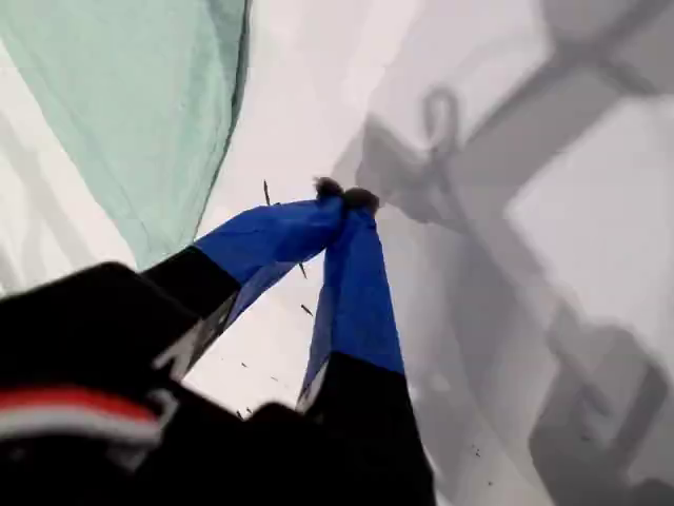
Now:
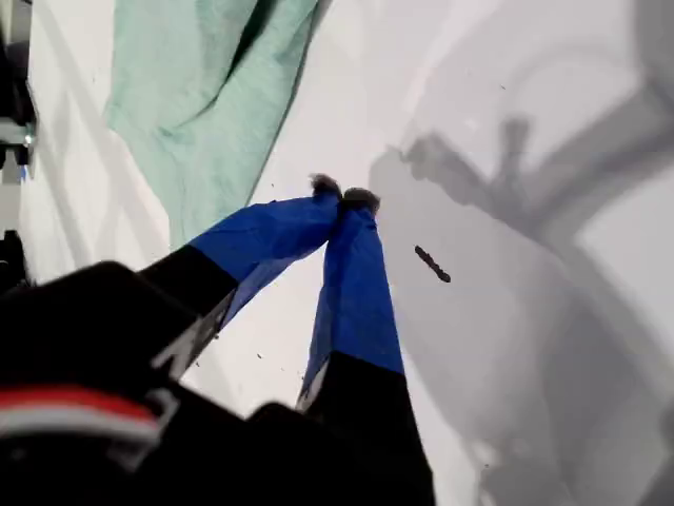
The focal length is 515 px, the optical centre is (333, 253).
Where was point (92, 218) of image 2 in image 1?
[13, 234]
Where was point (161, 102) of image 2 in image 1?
[72, 106]
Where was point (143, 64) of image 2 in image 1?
[49, 70]
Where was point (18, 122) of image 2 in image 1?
out of view
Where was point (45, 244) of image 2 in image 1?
out of view
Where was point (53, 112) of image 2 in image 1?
out of view
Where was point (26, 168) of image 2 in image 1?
out of view
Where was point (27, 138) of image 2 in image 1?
out of view
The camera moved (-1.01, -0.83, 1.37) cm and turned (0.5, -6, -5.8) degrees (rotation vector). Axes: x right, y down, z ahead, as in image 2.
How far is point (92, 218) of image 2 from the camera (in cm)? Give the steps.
Same point in image 1: (13, 234)
Lens distortion: small
Corrected for the turn = (13, 234) rotated by (-0.5, 6, 5.8) degrees = (87, 212)
Shift in y = 212 - 218 = -6 px, too small to triangulate
Depth by eye: about 53.7 cm
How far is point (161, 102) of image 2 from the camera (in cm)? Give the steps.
Same point in image 1: (72, 106)
Lens distortion: small
Corrected for the turn = (72, 106) rotated by (-0.5, 6, 5.8) degrees = (152, 95)
Shift in x = 152 - 161 = -9 px, too small to triangulate
Depth by eye: about 34.2 cm
